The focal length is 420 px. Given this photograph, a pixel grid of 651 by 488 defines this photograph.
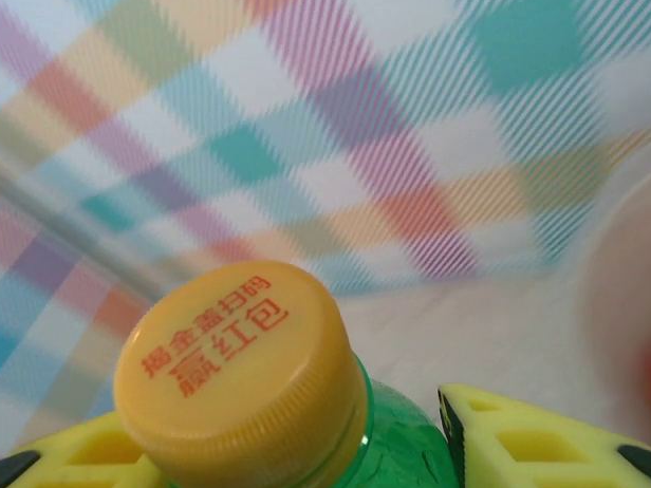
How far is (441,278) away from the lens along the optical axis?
25.15 inches

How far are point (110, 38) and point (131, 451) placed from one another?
0.523m

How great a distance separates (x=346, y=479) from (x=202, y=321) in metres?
0.034

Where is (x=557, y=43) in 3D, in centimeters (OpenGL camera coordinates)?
(20.5, 17.7, -36.8)

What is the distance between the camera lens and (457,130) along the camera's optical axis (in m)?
0.457

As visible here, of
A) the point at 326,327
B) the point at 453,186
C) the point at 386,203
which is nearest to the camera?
the point at 326,327

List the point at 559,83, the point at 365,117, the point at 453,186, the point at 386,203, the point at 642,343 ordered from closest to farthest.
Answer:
the point at 642,343 → the point at 559,83 → the point at 365,117 → the point at 453,186 → the point at 386,203

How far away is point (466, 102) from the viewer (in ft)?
1.409

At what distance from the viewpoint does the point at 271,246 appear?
707 millimetres

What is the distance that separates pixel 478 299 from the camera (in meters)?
0.582

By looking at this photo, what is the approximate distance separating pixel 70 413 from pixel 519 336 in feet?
2.568

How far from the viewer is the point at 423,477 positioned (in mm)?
67

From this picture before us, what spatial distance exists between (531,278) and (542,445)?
55.2cm

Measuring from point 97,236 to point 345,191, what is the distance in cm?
54.1

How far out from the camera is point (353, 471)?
0.065 metres

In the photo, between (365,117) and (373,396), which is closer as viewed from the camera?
(373,396)

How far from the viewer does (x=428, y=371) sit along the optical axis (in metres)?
0.552

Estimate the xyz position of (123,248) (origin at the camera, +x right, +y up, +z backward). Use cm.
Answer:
(-41.0, -1.0, -83.1)

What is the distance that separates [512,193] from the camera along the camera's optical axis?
1.659ft

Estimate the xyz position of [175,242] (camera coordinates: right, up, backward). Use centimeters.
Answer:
(-27.8, 0.3, -76.7)

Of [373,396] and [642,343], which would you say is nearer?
[373,396]

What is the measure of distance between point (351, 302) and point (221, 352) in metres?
0.652

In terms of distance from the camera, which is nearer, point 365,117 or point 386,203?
point 365,117
